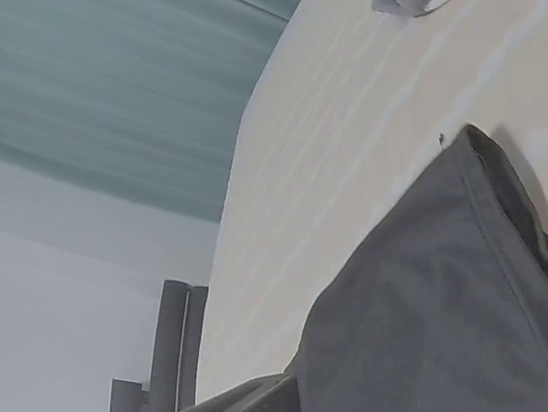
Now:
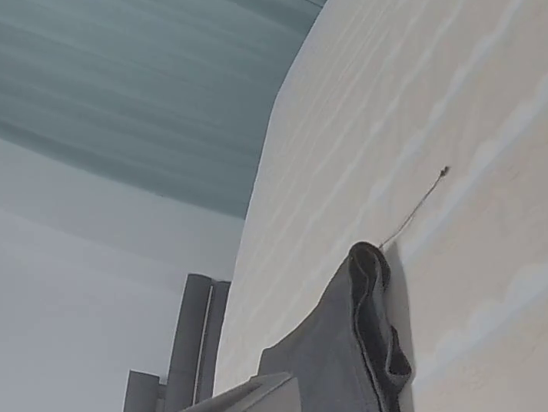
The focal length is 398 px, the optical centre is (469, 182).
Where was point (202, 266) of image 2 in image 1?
[178, 272]
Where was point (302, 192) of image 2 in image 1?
[264, 247]
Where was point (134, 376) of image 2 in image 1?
[117, 384]
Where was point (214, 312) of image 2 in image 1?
[193, 318]
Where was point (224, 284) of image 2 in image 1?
[201, 290]
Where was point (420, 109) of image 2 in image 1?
[349, 222]
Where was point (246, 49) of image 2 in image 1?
[216, 62]
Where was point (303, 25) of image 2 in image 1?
[272, 38]
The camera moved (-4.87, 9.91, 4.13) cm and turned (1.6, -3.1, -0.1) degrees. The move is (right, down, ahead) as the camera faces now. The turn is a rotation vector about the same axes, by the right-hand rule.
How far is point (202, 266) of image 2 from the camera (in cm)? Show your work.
Same point in image 1: (178, 272)
Lens distortion: too large to triangulate
Estimated depth ~ 211.6 cm
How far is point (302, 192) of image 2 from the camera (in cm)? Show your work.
Same point in image 1: (264, 247)
Lens distortion: too large to triangulate
Estimated depth ~ 53.8 cm
